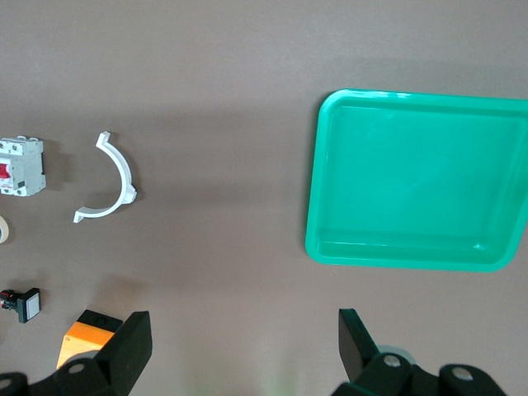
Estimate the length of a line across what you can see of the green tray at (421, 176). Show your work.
True size ≈ 26.2 cm
Opposite edges: (414, 267), (424, 94)
Size in the image = √((424 − 414)² + (267 − 94)²) = 173 px
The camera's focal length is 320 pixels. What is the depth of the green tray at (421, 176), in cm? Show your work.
Depth = focal length × true size ÷ size in the image = 320 × 26.2 ÷ 173 = 48.5 cm
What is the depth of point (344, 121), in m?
0.458
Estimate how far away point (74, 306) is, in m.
0.564
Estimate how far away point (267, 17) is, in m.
0.415
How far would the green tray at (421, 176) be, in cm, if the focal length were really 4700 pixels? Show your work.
Depth = focal length × true size ÷ size in the image = 4700 × 26.2 ÷ 173 = 711.8 cm
